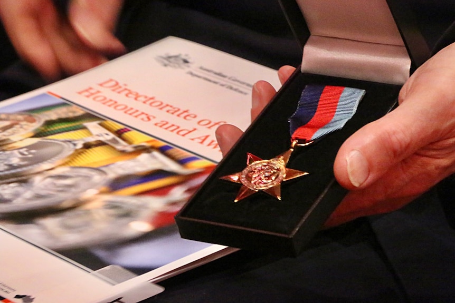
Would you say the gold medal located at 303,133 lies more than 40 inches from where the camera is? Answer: No
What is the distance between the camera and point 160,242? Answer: The camera is 17.8 inches from point 160,242.
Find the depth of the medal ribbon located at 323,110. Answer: Somewhere near 18.0 inches.
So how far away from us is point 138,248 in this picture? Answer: Close to 17.7 inches.
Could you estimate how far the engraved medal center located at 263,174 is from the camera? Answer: I'd estimate 16.3 inches.
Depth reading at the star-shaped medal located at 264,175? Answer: It's roughly 16.3 inches from the lens.
